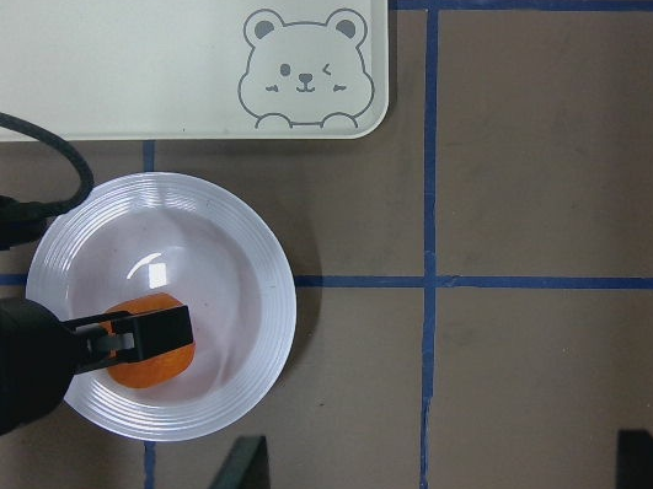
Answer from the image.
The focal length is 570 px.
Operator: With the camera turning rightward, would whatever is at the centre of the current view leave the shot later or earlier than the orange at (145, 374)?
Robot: later
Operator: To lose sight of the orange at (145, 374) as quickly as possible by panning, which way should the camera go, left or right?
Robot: right
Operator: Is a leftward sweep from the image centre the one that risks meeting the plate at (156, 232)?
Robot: yes
